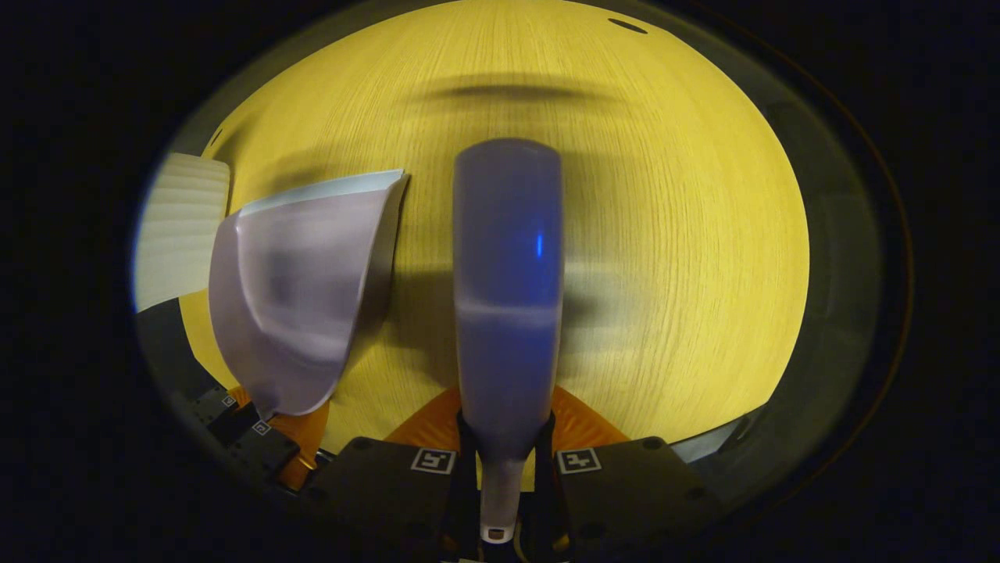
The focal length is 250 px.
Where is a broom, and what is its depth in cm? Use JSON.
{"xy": [508, 274], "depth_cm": 7.0}
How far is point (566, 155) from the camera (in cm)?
10.7
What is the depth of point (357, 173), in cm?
11.4
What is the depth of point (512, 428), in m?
0.085
